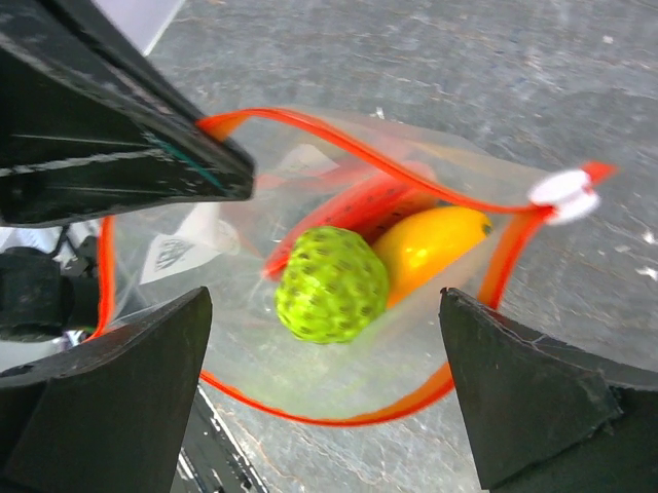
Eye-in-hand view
> Would the yellow fruit near (428, 240) need to travel left to come in line with the gripper, which stays still? (yes/no)
Yes.
> If the gripper's fingertips can go 1 inch, is the green bumpy fruit near (332, 292) close enough to reach in a straight line? (yes/no)
No.
